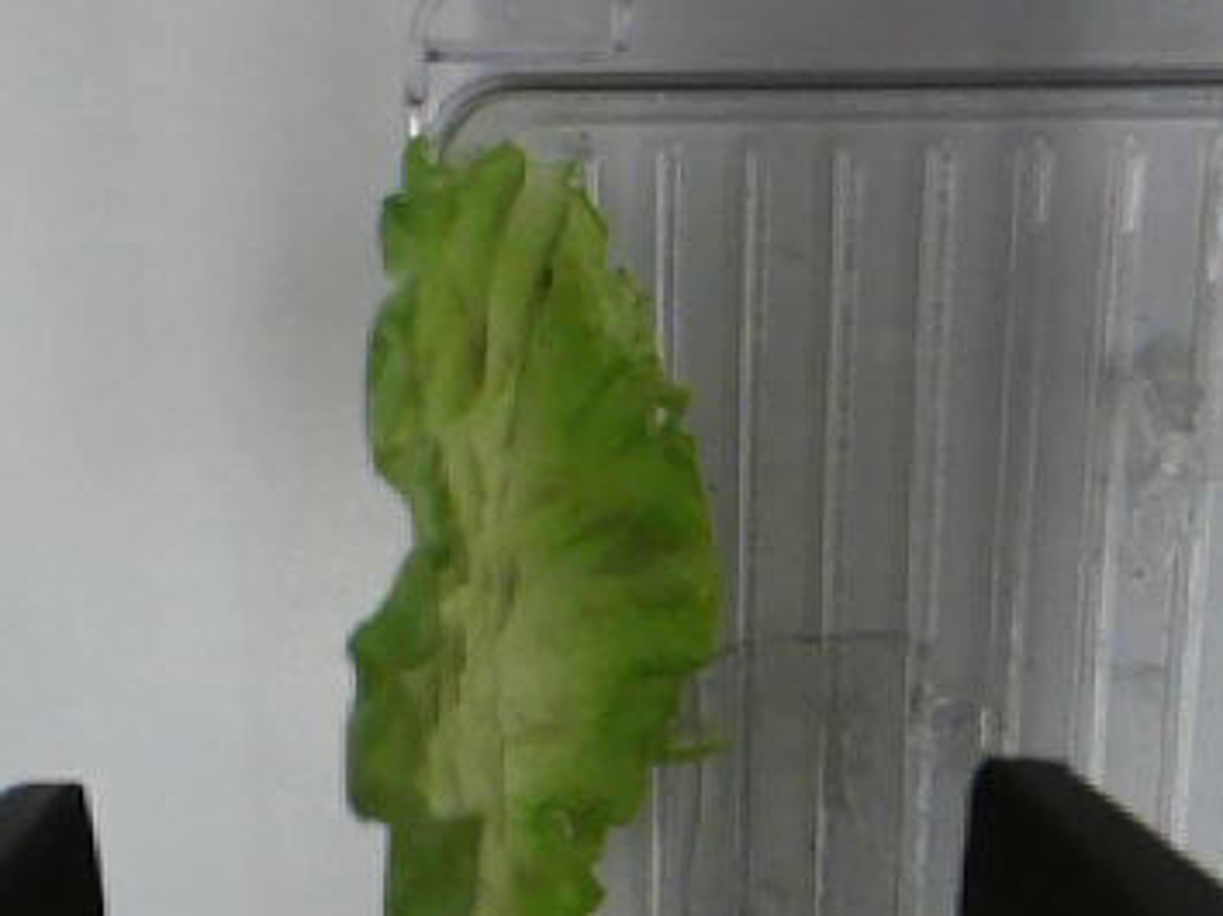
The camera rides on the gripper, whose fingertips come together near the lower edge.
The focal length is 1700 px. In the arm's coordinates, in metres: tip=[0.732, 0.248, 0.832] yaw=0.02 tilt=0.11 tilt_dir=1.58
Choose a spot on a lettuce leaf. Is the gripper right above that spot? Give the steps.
Lettuce leaf: pixel (544, 623)
Where the gripper would land: (506, 568)
Error right in the image ≈ 0.005 m
Error up in the image ≈ -0.010 m
Image right, in the arm's axes = (cos(yaw), sin(yaw)) = (cos(0.02), sin(0.02)) = (1.000, 0.020)
Image up, in the arm's axes = (-sin(yaw), cos(yaw)) = (-0.020, 1.000)
Move = error right × image right + error up × image up = 0.005 × (1.000, 0.020) + (-0.010) × (-0.020, 1.000) = (0.005, -0.010) m
Goal = tip + move = (0.732, 0.248) + (0.005, -0.010) = (0.737, 0.238) m
Length of the move = √(0.005² + (-0.010)²) = 0.011 m
Lined up (within 0.02 m)? 0.011 < 0.02, so yes
